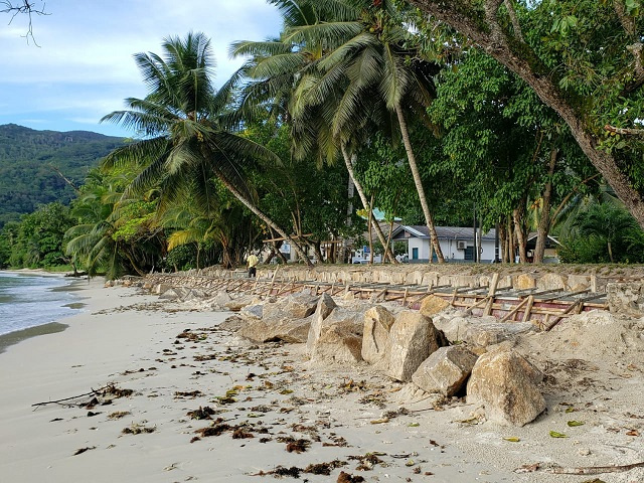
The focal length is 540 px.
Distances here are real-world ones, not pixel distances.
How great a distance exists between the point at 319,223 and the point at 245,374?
16.2 meters

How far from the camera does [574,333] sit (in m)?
5.99

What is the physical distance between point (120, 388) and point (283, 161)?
16.3 meters

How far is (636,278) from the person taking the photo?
31.7ft

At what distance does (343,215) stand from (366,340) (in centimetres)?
1665

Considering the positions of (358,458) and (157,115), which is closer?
(358,458)

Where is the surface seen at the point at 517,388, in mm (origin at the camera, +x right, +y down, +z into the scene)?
(1552, 1169, 4262)

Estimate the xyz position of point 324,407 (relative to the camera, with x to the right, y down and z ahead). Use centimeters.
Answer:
(2, 159, 515)

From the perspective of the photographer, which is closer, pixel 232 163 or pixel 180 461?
pixel 180 461

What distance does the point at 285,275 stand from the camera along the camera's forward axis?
1941 cm

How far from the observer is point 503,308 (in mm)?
8648

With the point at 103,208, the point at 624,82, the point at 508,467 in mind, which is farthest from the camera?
the point at 103,208

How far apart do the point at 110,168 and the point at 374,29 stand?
10179 mm

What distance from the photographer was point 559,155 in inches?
555

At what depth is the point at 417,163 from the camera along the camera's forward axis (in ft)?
56.4

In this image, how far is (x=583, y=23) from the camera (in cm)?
700

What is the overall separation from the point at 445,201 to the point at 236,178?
8077 millimetres

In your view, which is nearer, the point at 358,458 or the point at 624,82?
the point at 358,458

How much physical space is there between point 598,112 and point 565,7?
1.92 metres

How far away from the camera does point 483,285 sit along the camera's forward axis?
36.5 feet

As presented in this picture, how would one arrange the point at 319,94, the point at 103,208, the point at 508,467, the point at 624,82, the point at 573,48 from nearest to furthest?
the point at 508,467 → the point at 624,82 → the point at 573,48 → the point at 319,94 → the point at 103,208

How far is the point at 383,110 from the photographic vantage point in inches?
680

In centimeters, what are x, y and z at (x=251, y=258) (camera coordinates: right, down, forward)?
(-308, 72, 2333)
